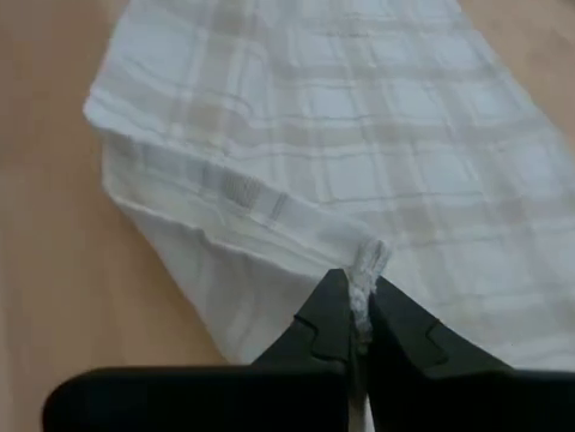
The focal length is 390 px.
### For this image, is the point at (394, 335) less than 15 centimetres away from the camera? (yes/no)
yes

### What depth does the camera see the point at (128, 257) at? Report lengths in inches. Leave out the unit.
8.9

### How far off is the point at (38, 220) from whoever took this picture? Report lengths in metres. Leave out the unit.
0.236

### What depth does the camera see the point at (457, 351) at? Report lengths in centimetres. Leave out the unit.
6.1

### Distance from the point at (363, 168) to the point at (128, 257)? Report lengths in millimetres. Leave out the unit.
157

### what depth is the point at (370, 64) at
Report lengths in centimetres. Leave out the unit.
33.8

